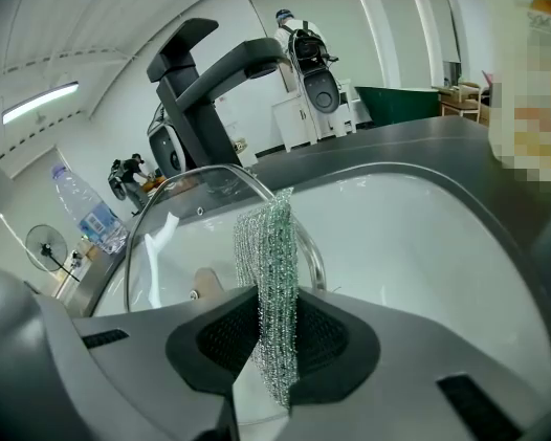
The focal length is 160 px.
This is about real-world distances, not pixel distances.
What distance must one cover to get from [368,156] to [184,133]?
0.207 metres

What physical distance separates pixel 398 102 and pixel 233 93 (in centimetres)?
223.4

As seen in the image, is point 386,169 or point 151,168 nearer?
point 386,169

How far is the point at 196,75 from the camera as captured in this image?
0.393 feet

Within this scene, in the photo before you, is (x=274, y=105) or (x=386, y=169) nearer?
(x=386, y=169)

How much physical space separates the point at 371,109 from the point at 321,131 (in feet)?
2.556

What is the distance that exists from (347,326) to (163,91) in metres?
0.245

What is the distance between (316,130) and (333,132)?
0.232 m

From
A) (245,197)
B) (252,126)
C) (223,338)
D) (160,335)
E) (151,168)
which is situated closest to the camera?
(160,335)

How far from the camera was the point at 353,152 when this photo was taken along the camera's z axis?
6.46 inches

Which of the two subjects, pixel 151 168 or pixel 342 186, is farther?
pixel 151 168

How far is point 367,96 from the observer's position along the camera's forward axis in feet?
4.819

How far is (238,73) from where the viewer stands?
88 mm

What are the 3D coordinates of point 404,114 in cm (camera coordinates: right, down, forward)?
(160.8, -128.4, 137.3)

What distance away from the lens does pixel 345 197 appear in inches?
5.81

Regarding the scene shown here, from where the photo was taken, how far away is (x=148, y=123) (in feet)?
6.887

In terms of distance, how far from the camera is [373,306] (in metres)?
0.069

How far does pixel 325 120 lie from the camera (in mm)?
1671

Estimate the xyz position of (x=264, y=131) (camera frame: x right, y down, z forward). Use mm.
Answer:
(-178, -1404, 2267)

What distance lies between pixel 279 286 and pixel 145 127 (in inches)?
142.31

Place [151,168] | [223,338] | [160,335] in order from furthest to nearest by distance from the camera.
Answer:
[151,168] > [223,338] > [160,335]

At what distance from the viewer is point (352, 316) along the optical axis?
6.4 centimetres

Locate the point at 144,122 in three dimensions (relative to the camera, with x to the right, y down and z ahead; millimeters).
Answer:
(-2418, -1752, 2072)
